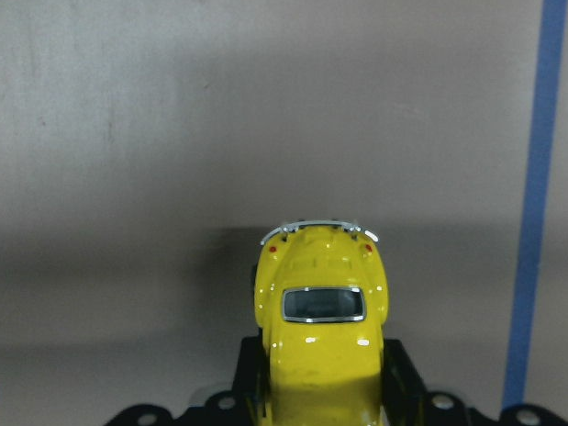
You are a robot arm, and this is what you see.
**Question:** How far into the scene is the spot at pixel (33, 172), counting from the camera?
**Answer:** It's about 18.2cm away.

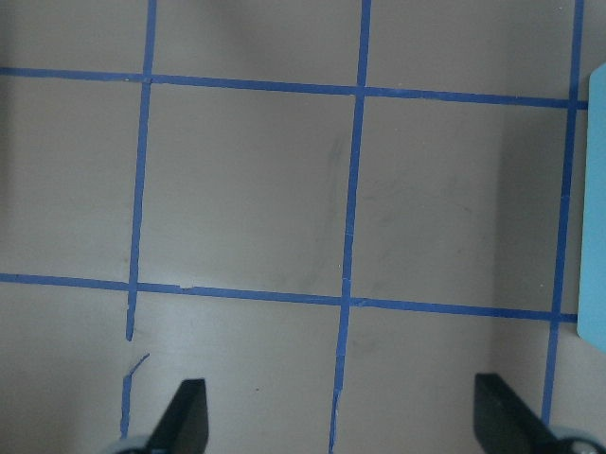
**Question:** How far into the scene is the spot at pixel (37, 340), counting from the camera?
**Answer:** It's about 51.4cm away.

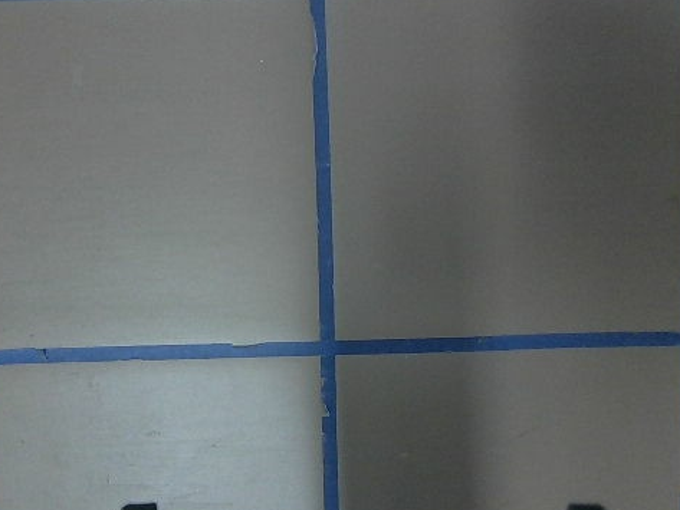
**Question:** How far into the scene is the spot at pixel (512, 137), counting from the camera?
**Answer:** It's about 44.4cm away.

